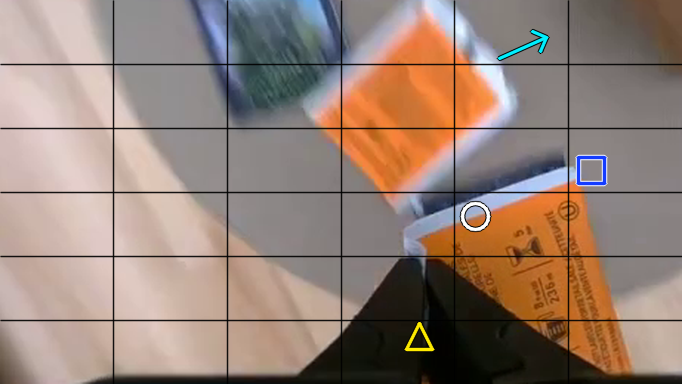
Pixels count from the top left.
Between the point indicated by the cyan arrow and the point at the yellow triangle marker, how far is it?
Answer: 7.4 in
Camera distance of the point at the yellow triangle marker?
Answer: 2.7 in
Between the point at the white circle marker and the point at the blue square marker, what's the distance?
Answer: 5.5 in
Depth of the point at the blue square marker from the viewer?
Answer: 8.5 in
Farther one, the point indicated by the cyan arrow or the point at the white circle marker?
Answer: the point indicated by the cyan arrow
